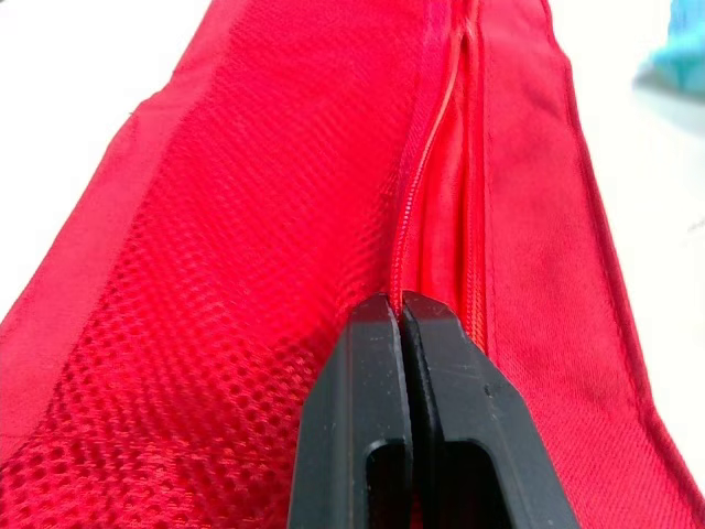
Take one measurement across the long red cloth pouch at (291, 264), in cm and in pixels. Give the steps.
Real span ≈ 17.1 cm
Edges: (41, 264), (617, 264)
Span in pixels = 617 − 41 = 576 px
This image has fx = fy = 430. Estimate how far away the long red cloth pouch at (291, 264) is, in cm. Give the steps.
Depth = focal length × real span / span in pixels = 430 × 17.1 / 576 = 12.8 cm
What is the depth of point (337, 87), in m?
0.150
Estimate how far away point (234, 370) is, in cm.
10.0
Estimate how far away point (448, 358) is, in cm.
6.6
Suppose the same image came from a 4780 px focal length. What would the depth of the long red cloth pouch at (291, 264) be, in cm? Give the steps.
Depth = focal length × real span / span in pixels = 4780 × 17.1 / 576 = 141.9 cm
